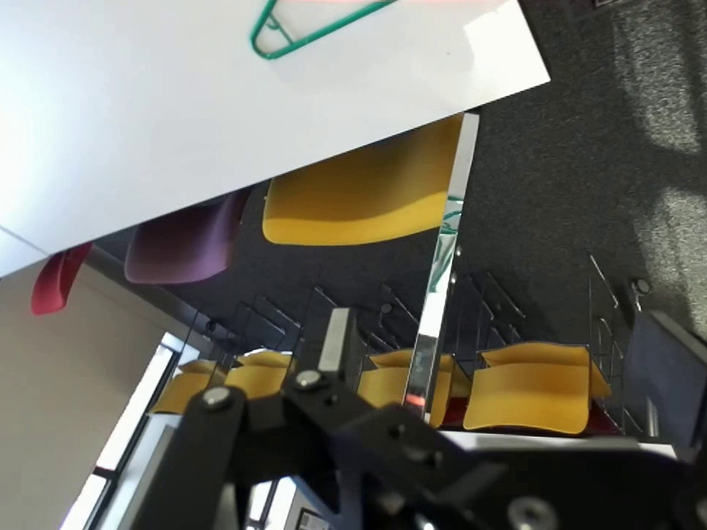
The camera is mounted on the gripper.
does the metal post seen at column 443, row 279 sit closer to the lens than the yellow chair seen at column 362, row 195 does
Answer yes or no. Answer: Yes.
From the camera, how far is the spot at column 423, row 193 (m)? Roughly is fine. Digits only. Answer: 0.95
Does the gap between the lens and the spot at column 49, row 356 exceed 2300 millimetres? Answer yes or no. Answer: Yes.
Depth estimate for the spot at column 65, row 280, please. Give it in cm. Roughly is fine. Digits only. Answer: 187
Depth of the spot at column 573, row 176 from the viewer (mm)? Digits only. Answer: 1723
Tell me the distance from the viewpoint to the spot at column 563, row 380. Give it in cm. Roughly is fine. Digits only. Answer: 180
